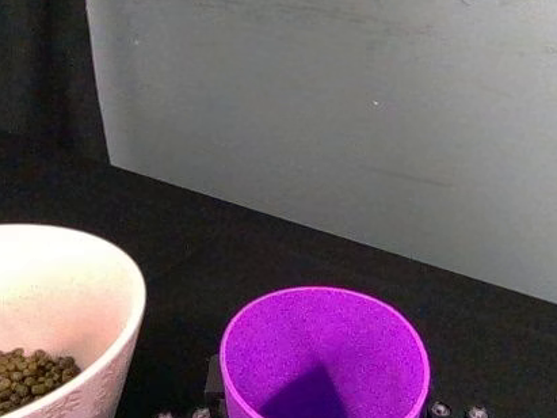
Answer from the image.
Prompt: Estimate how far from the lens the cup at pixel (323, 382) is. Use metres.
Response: About 0.167 m

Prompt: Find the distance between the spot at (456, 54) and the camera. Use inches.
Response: About 24.5 in

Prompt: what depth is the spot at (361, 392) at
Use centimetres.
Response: About 16.3 cm

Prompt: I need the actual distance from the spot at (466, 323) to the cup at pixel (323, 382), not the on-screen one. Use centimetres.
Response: About 21.2 cm

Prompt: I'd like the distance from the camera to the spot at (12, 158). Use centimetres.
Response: About 54.2 cm

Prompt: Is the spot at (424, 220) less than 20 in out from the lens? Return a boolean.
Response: False

